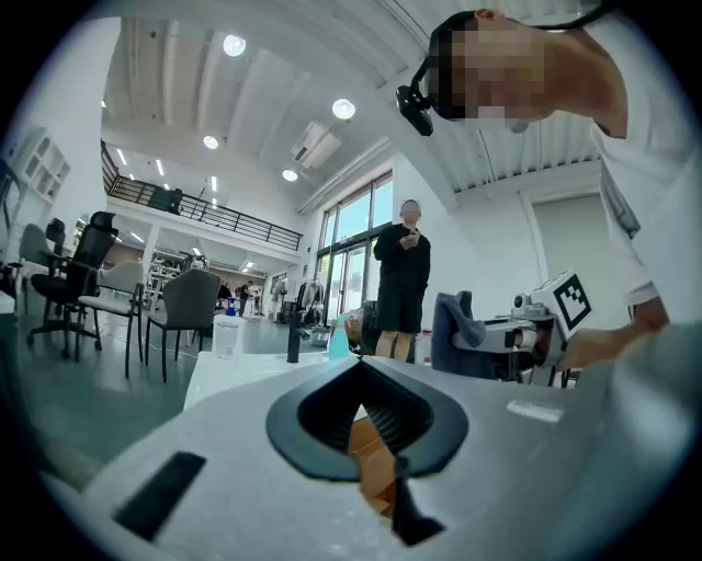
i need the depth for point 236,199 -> 498 centimetres
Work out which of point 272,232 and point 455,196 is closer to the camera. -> Point 455,196
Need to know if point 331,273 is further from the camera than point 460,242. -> Yes
